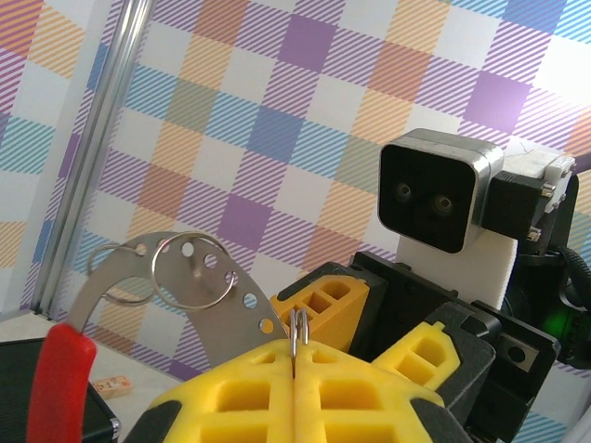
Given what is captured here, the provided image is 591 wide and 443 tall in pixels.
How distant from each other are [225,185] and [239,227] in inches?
3.35

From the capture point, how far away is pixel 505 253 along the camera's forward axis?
14.5 cm

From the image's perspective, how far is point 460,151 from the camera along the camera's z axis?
134 mm

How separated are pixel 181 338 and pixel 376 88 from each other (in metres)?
0.606

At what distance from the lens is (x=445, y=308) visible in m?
0.136

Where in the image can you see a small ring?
(295,333)

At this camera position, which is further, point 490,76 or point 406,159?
point 490,76

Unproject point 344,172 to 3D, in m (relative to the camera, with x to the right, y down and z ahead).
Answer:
(0.089, -0.090, 0.673)

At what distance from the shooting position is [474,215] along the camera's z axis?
137mm

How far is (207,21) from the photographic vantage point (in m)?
0.695

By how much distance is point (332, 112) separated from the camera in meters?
0.672

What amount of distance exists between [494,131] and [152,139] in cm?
63.7

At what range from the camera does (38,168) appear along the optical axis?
635mm

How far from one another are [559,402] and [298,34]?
801 mm

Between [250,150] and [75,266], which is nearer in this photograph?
[250,150]

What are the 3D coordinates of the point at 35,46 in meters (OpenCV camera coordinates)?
(-0.399, -0.268, 0.550)

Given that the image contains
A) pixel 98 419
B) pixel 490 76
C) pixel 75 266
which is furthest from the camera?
pixel 75 266

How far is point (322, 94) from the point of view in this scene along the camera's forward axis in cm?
67.3
